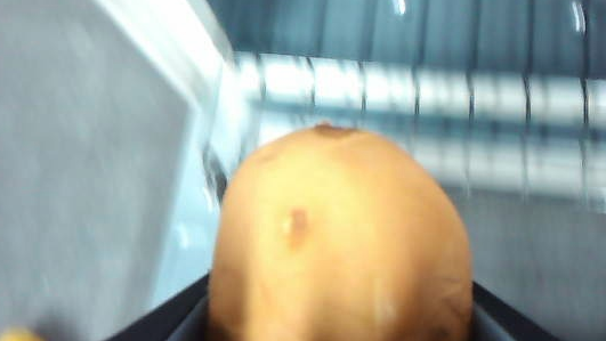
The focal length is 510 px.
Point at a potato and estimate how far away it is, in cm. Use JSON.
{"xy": [340, 301], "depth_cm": 8.7}
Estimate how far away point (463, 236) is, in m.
0.110
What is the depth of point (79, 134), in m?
0.315
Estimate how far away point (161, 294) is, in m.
0.287
